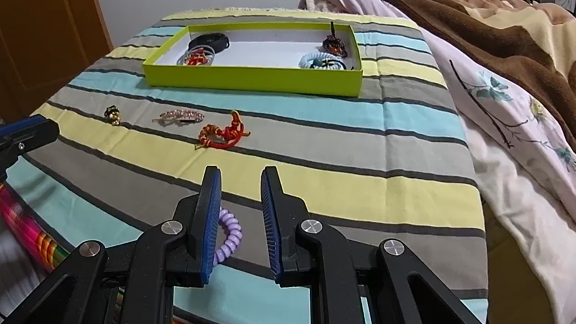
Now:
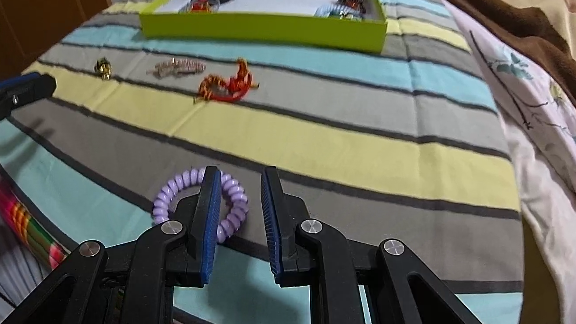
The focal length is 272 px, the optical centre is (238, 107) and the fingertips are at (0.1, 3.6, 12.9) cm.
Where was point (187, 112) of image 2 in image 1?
[189, 157]
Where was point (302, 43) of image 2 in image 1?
[288, 92]
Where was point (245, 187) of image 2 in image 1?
[239, 219]
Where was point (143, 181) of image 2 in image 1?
[156, 216]
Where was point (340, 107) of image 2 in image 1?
[319, 150]
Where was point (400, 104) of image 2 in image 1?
[372, 144]
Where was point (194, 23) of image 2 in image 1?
[192, 74]
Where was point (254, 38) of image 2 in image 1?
[246, 88]
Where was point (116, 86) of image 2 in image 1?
[126, 132]
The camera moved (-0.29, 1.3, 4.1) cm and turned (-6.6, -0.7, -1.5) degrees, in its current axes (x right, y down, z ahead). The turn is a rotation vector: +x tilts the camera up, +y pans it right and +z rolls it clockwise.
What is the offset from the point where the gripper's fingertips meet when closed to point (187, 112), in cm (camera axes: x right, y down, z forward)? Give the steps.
Same point in image 1: (189, 157)
Lens distortion: too large to triangulate
Estimated depth ~ 21.1 cm
Right of the camera = (x - centre x) * depth / focal length = (187 - 238) * 21.1 / 272 = -4.0 cm
Down from the camera = (y - centre y) * depth / focal length = (112 - 107) * 21.1 / 272 = 0.4 cm
Offset = (right, down, depth) - fingertips = (-4.0, 0.4, 21.1) - (0.1, 3.6, 12.9) = (-4.1, -3.2, 8.2) cm
Between the fingers? no
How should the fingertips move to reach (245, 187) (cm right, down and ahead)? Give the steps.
Same point in image 1: (239, 219)
Lens distortion: small
With the camera's turn undone = (239, 219) rotated by (6.6, 0.7, 1.5) degrees = (240, 184)
Parallax in x = 240 - 245 = -5 px, too small to triangulate
Estimated depth ~ 15.5 cm
Right of the camera ~ 0.4 cm
Down from the camera ~ 4.8 cm
Offset = (right, down, depth) - fingertips = (0.4, 4.8, 15.5) - (0.1, 3.6, 12.9) = (0.3, 1.2, 2.6) cm
Between the fingers? no
